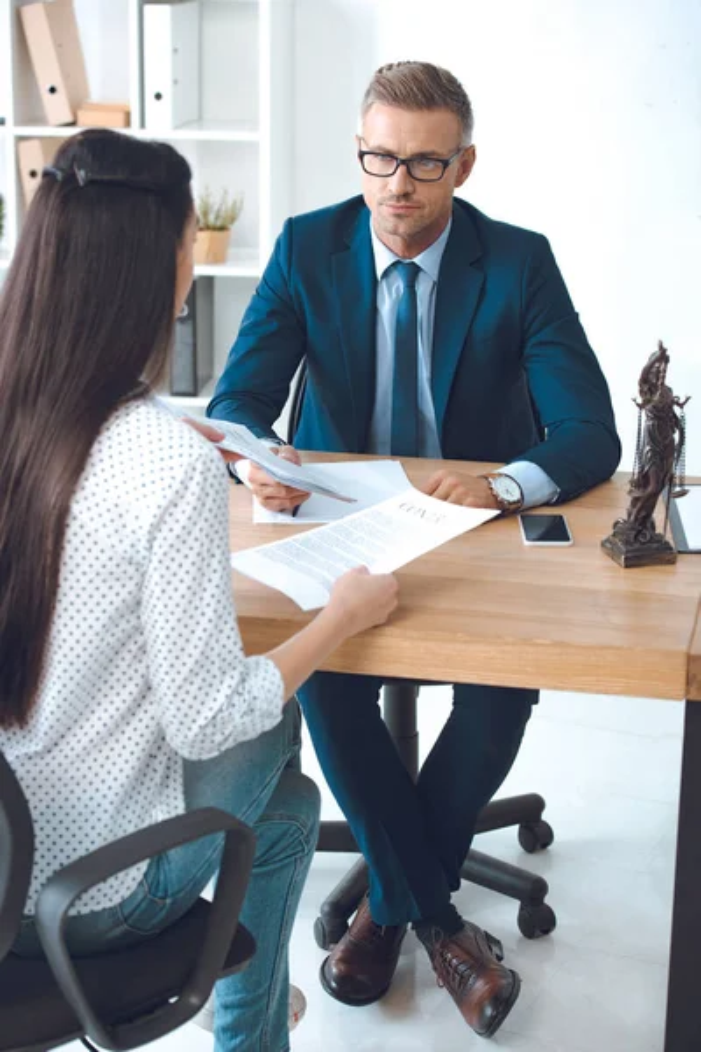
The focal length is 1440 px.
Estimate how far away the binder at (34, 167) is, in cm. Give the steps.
Opposite edges: (61, 137), (24, 204)
Physical span ≈ 20.2 cm
Apparent span = √((61 − 24)² + (204 − 137)²) = 77 px
Depth = focal length × physical span / apparent span = 1440 × 20.2 / 77 = 377.8 cm
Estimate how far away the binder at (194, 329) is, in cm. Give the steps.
Opposite edges: (196, 278), (194, 397)
Physical span ≈ 32.4 cm
Apparent span = √((196 − 194)² + (397 − 278)²) = 119 px
Depth = focal length × physical span / apparent span = 1440 × 32.4 / 119 = 392.1 cm
